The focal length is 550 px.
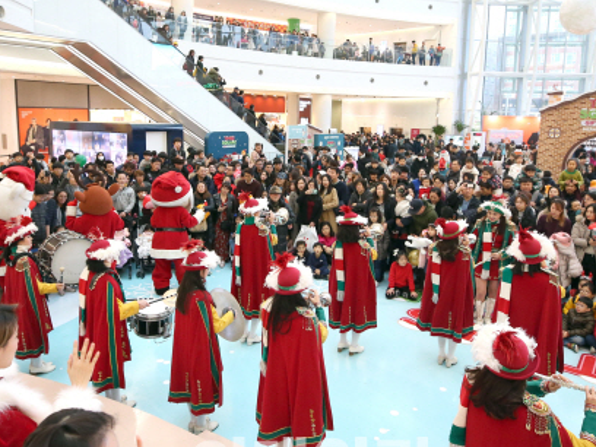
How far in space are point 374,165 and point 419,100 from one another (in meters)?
21.7

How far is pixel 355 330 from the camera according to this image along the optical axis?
19.4ft

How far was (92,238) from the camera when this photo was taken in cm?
626

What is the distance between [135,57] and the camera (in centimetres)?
1442

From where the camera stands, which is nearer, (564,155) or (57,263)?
(57,263)

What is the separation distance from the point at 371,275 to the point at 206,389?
2360 millimetres

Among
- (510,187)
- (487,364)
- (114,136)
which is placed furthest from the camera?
(114,136)

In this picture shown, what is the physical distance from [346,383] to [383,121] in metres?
27.9

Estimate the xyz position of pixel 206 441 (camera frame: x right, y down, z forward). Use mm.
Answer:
(-523, 1255, 3111)

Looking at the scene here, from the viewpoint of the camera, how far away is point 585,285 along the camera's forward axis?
19.7 feet

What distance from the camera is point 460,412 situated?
93.7 inches

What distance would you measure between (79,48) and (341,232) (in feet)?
34.9

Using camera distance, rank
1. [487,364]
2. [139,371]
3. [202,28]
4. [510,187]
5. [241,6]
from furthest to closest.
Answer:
[241,6]
[202,28]
[510,187]
[139,371]
[487,364]

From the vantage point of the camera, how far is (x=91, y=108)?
21326 millimetres

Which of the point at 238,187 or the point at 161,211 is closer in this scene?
the point at 161,211

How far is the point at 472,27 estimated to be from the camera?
28.0 m

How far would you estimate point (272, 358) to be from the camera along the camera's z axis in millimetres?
3572

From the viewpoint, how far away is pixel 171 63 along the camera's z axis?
15430mm

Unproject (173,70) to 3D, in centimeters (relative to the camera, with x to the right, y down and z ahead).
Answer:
(-348, -425, 1547)

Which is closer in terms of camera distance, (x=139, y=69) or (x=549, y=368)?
(x=549, y=368)

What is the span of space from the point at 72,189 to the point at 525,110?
25189mm

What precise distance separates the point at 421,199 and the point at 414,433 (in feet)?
14.2

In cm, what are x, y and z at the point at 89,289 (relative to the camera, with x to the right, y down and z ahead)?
(-165, 53, 435)
